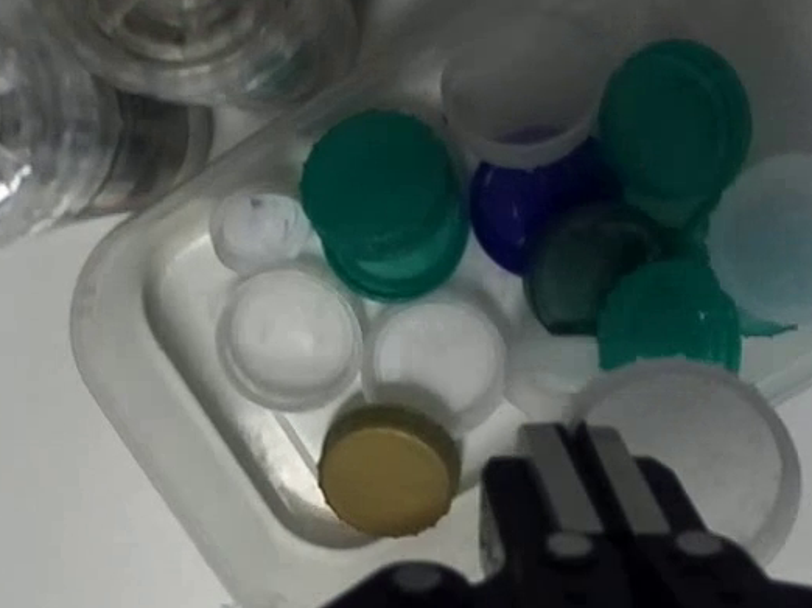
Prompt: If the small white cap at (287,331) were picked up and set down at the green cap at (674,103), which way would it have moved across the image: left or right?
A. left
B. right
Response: B. right

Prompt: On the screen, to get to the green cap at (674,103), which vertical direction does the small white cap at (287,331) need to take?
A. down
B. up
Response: B. up

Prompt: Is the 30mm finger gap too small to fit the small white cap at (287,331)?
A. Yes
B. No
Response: A. Yes

